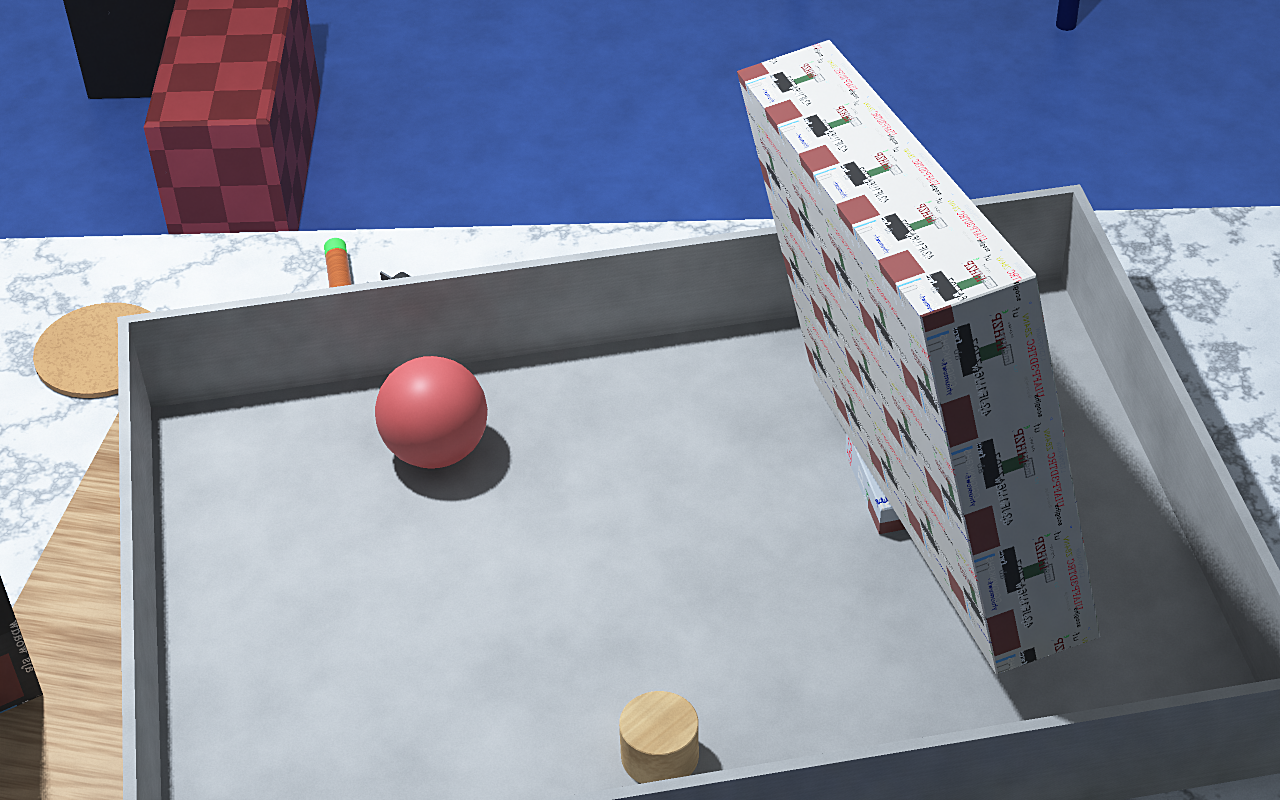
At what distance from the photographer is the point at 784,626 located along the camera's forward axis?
1.208m

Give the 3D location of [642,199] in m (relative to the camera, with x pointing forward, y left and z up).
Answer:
(2.746, -0.003, 0.254)

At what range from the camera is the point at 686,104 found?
2884mm

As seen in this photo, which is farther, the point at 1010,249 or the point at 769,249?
the point at 769,249

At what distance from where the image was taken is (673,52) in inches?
116.88

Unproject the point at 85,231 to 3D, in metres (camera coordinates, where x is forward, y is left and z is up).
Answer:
(2.730, 0.699, 0.213)

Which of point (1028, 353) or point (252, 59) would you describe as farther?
point (252, 59)

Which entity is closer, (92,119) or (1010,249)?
(1010,249)

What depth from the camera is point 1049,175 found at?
2.758 metres

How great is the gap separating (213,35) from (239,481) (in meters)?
1.472

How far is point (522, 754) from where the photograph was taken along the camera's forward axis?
1.150 metres

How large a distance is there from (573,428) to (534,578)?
0.398 feet

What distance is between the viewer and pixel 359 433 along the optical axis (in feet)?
4.344

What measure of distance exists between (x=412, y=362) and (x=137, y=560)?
0.202m

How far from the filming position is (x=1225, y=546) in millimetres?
1187

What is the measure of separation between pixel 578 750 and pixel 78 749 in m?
0.270

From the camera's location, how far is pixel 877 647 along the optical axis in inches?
47.06
